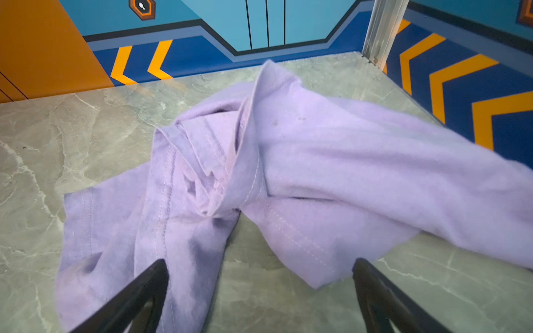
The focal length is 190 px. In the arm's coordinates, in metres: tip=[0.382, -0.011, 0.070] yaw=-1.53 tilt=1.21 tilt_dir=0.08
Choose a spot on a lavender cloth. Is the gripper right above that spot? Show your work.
Lavender cloth: at (345, 176)
Going straight down, the gripper lands at: (266, 292)
Offset right in the image ≈ 0.057 m
Offset up in the image ≈ 0.049 m
Image right, in the arm's axes = (cos(yaw), sin(yaw)) = (cos(-1.53), sin(-1.53)) = (0.041, -0.999)
Image up, in the arm's axes = (-sin(yaw), cos(yaw)) = (0.999, 0.041)
Move = offset right × image right + offset up × image up = 0.057 × (0.041, -0.999) + 0.049 × (0.999, 0.041) = (0.051, -0.055) m
Goal = tip + move = (0.382, -0.011) + (0.051, -0.055) = (0.433, -0.066) m
Distance to move = √(0.051² + (-0.055)²) = 0.075 m
Lined up (within 0.02 m)? 0.075 ≥ 0.02, so no
